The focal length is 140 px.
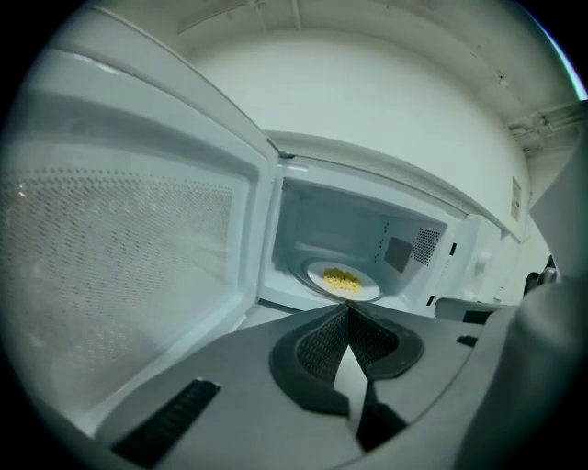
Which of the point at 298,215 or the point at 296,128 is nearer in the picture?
the point at 298,215

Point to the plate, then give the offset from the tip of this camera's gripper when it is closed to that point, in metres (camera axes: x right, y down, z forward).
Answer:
(367, 290), offset (0.133, 0.063, 0.144)

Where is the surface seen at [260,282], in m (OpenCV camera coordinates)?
(-0.064, 0.083, 0.224)

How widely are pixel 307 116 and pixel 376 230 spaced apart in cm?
105.8

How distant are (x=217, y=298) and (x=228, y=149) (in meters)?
0.154

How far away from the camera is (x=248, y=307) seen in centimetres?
20.0

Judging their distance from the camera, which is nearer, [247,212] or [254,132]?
[254,132]

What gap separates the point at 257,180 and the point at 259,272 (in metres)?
0.144

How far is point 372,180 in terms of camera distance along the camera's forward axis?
0.173 m

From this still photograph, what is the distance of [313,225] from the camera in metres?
0.465

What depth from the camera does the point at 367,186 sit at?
176mm

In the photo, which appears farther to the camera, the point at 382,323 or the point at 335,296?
the point at 335,296

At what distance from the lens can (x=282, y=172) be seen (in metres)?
0.189

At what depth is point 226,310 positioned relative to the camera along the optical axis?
0.486ft

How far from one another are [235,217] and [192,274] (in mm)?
71

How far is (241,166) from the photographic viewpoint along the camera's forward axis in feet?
0.387

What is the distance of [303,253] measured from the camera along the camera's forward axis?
1.412 feet

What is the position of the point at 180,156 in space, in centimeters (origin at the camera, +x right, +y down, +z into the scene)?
(-7.3, -4.8, 6.4)
